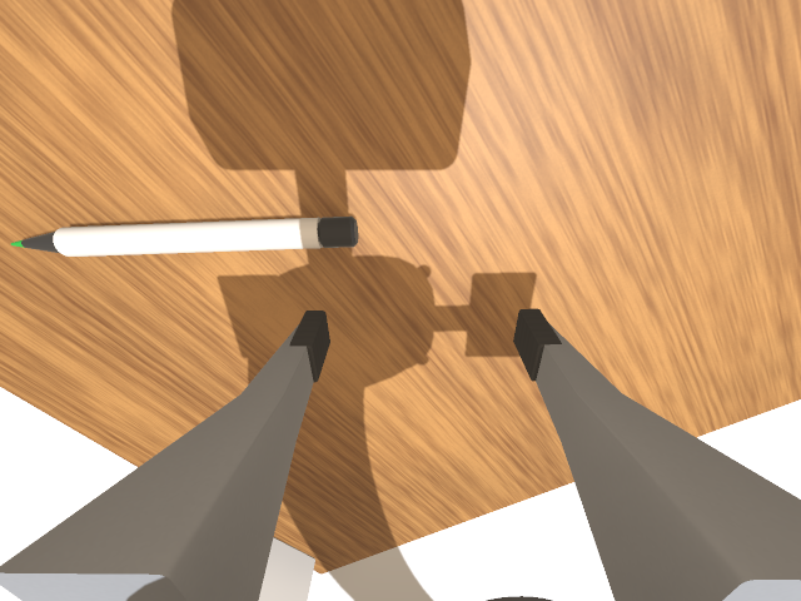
Would lining up on the pen at 198,237 mean heading right?
[A] No
[B] Yes
[A]
The block at 287,574, relative to the gripper: left side or right side?
[A] right
[B] left
[B]
Which of the spot at 114,314 and the spot at 439,147 has the smaller distance to the fingertips?
[A] the spot at 114,314
[B] the spot at 439,147
[B]
